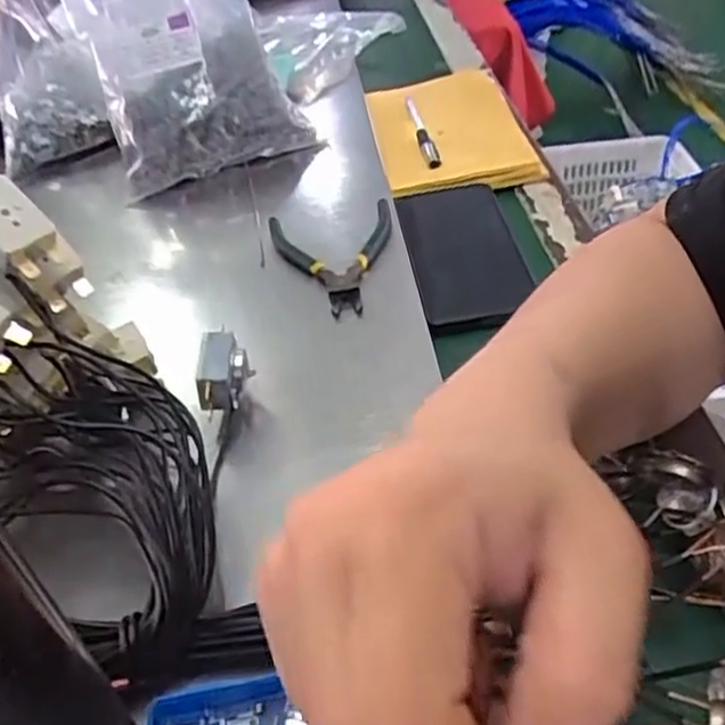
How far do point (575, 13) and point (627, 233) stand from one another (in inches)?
93.36

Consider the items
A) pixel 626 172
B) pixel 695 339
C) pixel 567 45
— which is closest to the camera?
pixel 695 339

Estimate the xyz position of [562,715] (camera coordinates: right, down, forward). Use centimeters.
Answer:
(3.8, 6.8, 14.5)

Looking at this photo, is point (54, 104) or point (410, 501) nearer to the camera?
point (410, 501)

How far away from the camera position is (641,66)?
249.5 centimetres

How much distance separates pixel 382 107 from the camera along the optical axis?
0.797m

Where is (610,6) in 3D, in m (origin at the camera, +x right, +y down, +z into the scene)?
(0.809, -1.162, 2.472)

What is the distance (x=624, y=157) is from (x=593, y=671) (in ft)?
5.752

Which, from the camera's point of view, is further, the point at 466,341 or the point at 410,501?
the point at 466,341

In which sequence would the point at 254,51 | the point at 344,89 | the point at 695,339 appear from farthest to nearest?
the point at 344,89, the point at 254,51, the point at 695,339

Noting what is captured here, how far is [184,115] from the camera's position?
62.2cm

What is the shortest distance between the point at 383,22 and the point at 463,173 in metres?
0.377

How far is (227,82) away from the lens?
0.617m

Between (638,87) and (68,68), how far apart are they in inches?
87.08

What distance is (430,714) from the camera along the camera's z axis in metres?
0.140

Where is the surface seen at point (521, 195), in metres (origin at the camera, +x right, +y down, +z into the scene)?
(0.128, -0.135, 0.612)

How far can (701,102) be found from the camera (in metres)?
2.522

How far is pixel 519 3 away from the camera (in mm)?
2510

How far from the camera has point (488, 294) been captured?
67.9 centimetres

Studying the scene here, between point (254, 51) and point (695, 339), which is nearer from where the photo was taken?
point (695, 339)

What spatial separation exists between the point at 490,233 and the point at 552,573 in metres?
0.511

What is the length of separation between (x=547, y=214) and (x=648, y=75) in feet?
7.417

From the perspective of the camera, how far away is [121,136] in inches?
25.31
